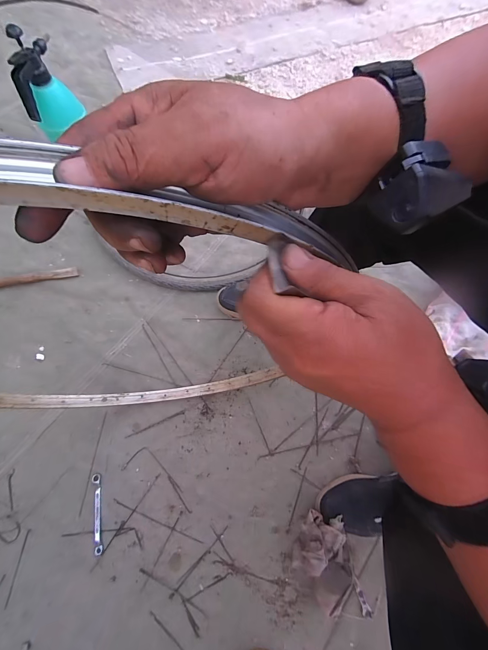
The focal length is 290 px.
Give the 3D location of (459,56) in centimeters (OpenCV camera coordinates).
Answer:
(13.9, -17.3, 18.5)

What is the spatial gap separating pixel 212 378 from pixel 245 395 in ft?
0.277

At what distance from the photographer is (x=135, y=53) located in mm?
1061

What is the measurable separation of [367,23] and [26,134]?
1.392 meters

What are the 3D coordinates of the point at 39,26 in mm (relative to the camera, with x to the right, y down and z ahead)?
(-806, -1175, 1132)

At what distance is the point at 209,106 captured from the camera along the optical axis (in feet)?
0.383

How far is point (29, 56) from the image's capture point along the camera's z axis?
0.626m

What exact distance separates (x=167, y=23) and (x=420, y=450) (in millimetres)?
1758

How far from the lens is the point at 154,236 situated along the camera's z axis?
0.141m

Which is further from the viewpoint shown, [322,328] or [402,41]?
[402,41]

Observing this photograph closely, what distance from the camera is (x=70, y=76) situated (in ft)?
3.391

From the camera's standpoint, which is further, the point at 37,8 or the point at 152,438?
the point at 37,8

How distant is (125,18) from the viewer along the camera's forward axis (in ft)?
3.792

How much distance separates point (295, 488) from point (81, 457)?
0.446 meters

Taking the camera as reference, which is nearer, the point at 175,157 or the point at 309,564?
the point at 175,157

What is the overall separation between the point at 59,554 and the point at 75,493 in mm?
97

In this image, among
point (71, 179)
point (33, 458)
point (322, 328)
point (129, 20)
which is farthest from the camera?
point (129, 20)

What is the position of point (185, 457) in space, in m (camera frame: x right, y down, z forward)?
(-0.122, 0.278, 0.602)

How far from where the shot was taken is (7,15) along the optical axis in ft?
3.772

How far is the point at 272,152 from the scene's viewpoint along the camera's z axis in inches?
5.15

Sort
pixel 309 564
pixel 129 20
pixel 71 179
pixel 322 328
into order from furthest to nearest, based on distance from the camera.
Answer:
1. pixel 129 20
2. pixel 309 564
3. pixel 322 328
4. pixel 71 179

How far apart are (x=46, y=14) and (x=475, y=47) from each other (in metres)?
1.725

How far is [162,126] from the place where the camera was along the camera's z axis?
114mm
